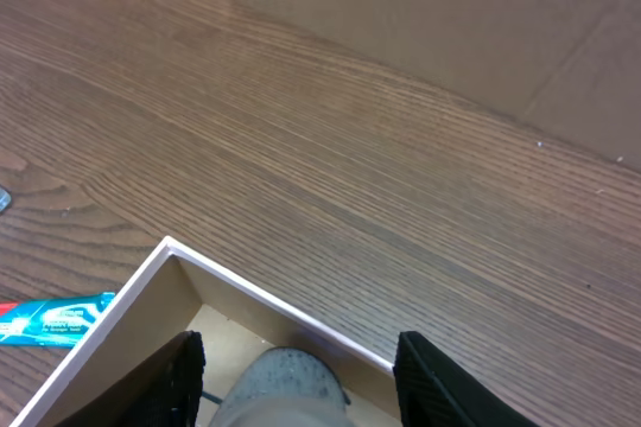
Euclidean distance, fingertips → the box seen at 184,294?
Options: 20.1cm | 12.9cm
12.9cm
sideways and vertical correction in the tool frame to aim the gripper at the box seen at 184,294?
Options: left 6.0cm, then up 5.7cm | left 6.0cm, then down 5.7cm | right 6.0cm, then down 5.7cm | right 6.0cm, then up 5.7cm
left 6.0cm, then down 5.7cm
